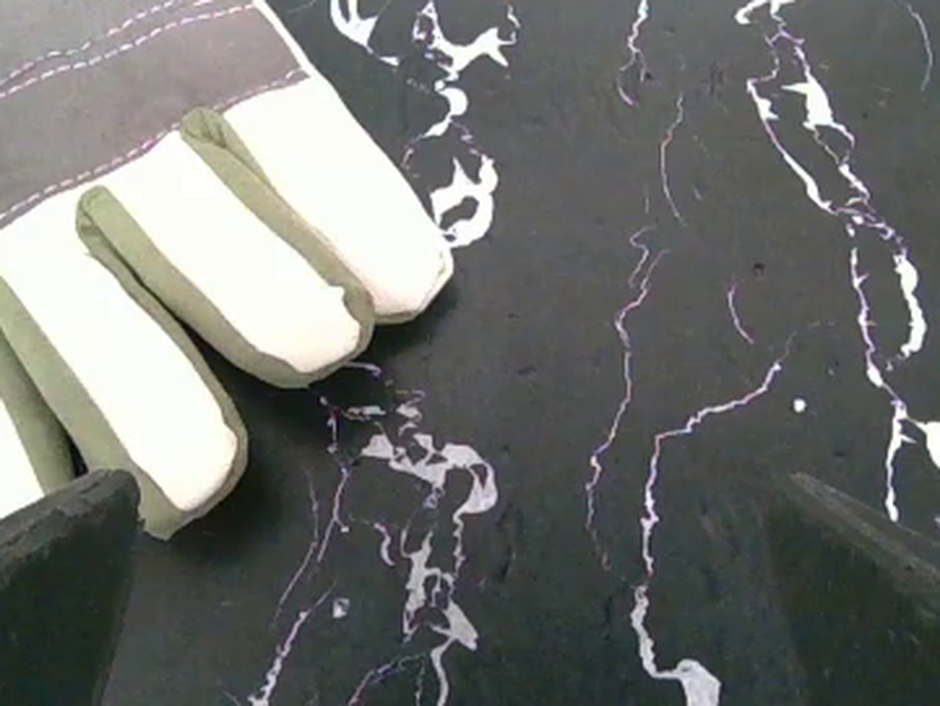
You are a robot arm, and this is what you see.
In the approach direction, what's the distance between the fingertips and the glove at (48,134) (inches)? 5.0 in
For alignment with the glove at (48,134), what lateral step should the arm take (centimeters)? 10.2 cm left
